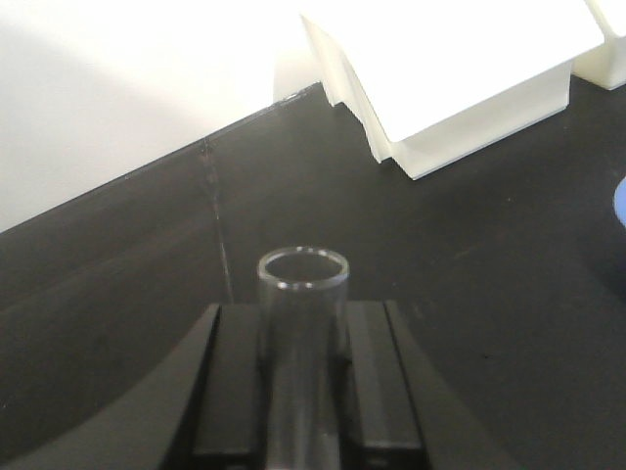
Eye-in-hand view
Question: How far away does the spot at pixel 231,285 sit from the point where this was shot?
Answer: 369 millimeters.

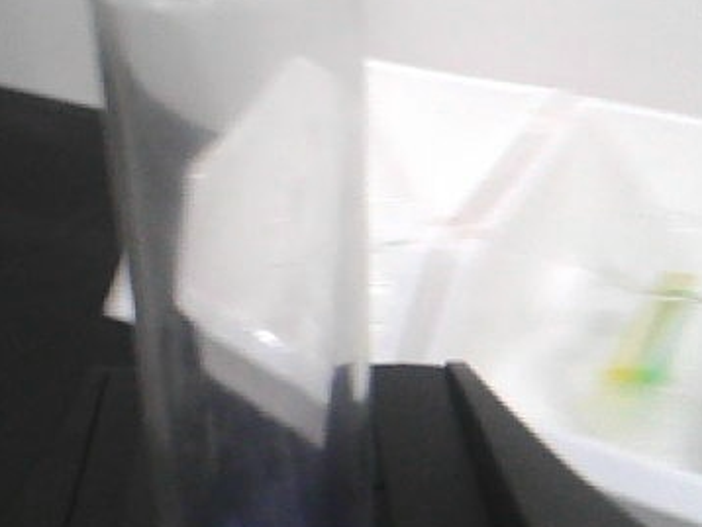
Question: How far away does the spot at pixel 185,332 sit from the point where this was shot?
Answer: 85 millimeters.

